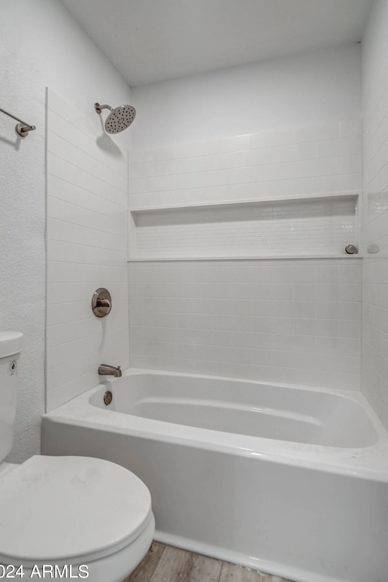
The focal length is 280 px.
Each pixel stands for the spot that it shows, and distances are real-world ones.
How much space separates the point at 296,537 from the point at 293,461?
0.28m

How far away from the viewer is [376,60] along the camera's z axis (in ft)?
4.49

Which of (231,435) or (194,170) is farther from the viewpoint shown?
(194,170)

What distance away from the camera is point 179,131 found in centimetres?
197

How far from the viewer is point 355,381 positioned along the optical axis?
1672mm

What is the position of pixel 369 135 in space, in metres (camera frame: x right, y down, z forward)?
(0.92, -0.82, 1.50)

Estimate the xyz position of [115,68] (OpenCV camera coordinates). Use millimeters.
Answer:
(-522, -1484, 1871)

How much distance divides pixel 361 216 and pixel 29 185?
5.72ft

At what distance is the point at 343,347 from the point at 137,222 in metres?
1.62

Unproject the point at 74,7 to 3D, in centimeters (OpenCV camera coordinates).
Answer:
(-62, -147, 145)

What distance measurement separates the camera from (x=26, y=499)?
831 millimetres

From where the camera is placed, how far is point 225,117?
1.87 m

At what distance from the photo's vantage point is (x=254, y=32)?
1.59m

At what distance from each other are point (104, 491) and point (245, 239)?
1518mm

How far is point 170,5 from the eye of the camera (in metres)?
1.43

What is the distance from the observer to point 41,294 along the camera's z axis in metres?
1.32

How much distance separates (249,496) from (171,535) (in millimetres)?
403

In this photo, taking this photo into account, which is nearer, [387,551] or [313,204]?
[387,551]

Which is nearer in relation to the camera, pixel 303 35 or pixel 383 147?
pixel 383 147

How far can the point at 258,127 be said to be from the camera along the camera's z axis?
1.82m

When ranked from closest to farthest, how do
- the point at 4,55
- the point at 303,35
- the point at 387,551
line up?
the point at 387,551, the point at 4,55, the point at 303,35

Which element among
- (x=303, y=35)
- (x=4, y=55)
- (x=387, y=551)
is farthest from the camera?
(x=303, y=35)

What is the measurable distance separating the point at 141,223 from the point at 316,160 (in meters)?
1.23
